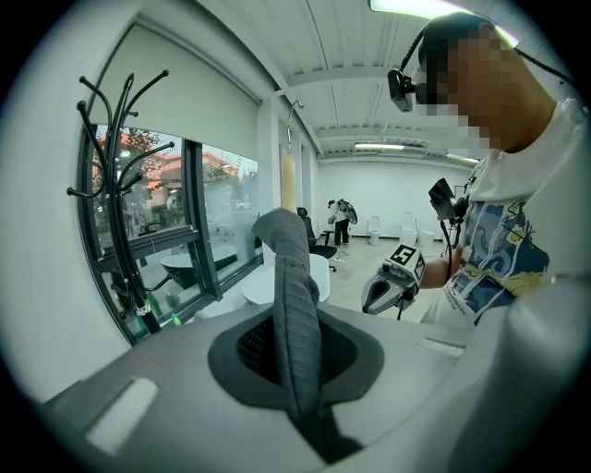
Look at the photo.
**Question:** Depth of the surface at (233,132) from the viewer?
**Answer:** 105.3cm

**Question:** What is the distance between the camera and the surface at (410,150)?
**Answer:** 292.9cm

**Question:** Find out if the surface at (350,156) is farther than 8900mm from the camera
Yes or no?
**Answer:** No

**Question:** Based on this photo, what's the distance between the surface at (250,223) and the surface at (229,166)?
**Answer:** 74.4cm

